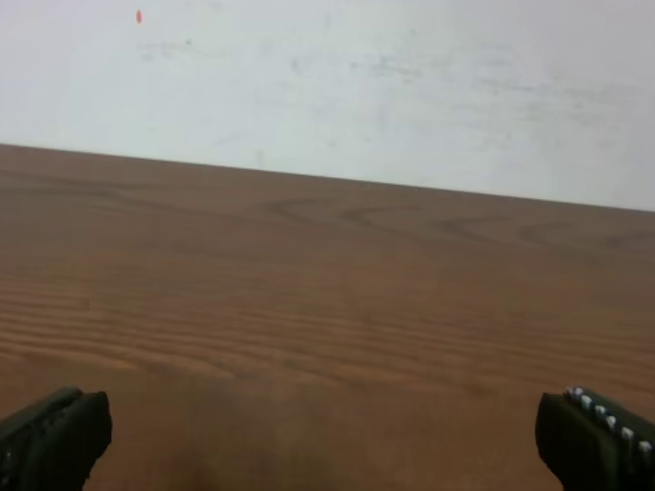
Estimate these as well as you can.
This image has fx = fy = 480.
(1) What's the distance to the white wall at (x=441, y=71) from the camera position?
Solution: 558 millimeters or so.
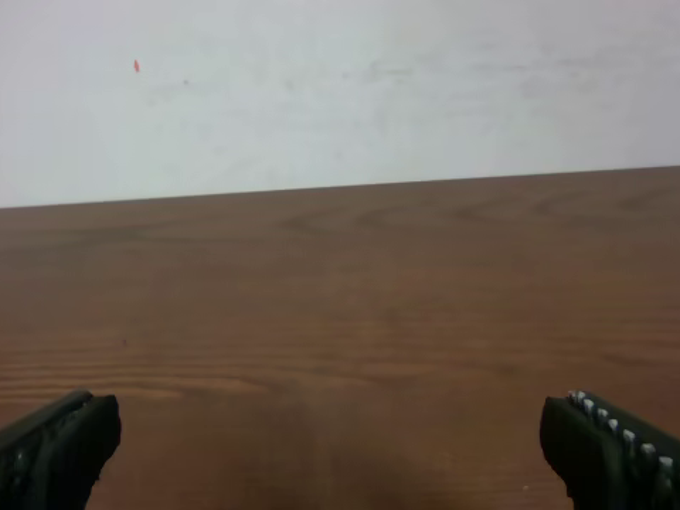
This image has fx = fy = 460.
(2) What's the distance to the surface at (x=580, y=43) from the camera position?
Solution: 545 millimeters or so.
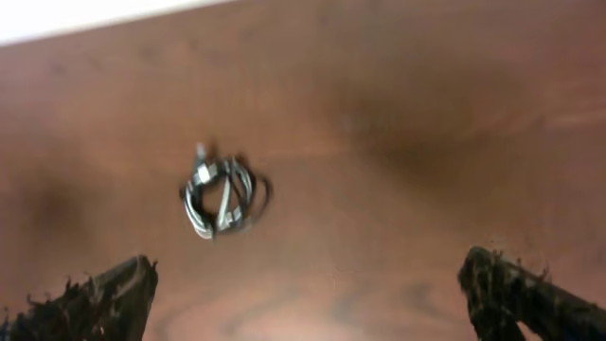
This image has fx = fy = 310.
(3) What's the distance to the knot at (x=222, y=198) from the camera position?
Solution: 448 millimeters or so.
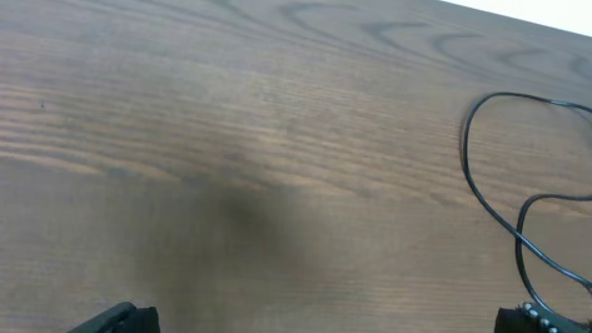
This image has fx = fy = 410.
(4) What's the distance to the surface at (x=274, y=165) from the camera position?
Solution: 386 millimeters or so.
